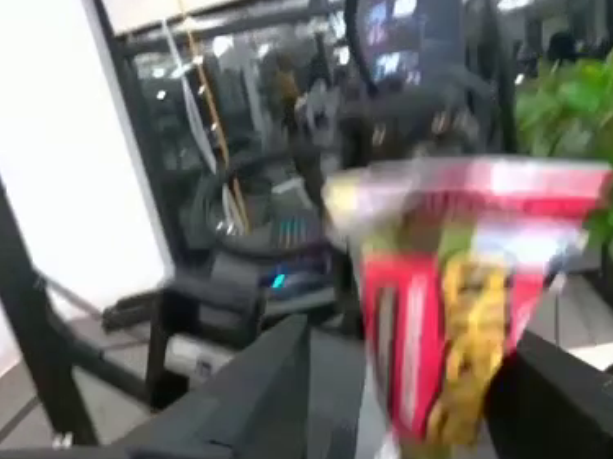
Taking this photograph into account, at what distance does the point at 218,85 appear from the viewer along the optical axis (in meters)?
3.657

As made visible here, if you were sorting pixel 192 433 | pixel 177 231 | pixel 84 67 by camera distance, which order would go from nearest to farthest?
pixel 192 433 → pixel 84 67 → pixel 177 231

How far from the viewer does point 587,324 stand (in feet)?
8.272

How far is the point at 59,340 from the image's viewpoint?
24.06 inches

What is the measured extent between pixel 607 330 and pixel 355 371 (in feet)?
8.892

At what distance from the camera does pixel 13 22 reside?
319.9 cm

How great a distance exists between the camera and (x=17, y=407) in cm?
303.9

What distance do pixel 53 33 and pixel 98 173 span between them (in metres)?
0.895

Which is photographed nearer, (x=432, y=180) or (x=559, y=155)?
(x=432, y=180)

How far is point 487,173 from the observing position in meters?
0.077

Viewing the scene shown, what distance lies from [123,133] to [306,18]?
1473mm

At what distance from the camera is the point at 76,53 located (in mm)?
3504

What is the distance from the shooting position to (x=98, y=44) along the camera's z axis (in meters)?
3.627

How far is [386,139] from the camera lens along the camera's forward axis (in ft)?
0.752

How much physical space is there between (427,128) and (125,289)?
3804 millimetres

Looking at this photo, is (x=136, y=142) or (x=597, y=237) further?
(x=136, y=142)

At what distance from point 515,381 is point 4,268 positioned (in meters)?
0.618

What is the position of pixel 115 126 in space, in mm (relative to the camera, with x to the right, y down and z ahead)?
(-1293, -698, 3700)

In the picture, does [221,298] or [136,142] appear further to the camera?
[136,142]

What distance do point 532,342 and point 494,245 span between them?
0.060 feet

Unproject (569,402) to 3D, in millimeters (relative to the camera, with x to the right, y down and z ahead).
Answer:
(34, 22, 65)

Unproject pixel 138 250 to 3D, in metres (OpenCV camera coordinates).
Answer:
(-1.188, 0.153, 3.843)

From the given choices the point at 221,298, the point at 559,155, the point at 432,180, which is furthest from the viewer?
the point at 559,155
